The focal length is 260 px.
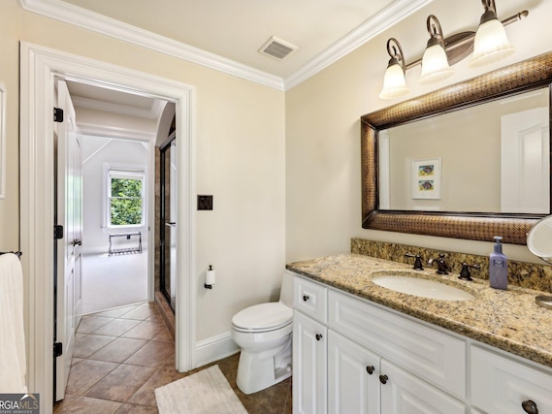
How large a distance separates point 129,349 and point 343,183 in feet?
7.59

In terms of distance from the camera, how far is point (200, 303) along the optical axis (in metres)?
2.12

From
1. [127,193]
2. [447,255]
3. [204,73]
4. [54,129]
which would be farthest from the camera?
[127,193]

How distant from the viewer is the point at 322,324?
1240 mm

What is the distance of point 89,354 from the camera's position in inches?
89.5

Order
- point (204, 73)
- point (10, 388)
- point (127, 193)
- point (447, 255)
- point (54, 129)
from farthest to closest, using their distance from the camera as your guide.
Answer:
point (127, 193) > point (204, 73) > point (54, 129) > point (447, 255) > point (10, 388)

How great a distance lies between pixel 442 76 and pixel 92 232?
7395 millimetres

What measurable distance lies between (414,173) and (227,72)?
1.69m

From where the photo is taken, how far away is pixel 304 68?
2218mm

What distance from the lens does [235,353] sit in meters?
2.25

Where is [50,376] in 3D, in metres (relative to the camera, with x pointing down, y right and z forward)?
(1.00, -1.32, 1.61)

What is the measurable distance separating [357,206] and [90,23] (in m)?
2.07

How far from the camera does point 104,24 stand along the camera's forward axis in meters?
1.72

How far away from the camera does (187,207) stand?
6.66ft

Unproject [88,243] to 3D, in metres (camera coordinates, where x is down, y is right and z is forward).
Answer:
(0.86, -4.37, 6.36)

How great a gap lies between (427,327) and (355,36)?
5.94 ft

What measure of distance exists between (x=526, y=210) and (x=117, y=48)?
8.13ft

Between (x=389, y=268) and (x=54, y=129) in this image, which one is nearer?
(x=389, y=268)

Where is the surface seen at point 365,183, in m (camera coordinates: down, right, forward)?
(-0.16, 0.60, 1.71)

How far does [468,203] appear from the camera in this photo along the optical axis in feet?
4.05

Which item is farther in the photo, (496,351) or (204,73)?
(204,73)

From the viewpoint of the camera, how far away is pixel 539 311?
792 millimetres

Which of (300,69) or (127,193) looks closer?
(300,69)
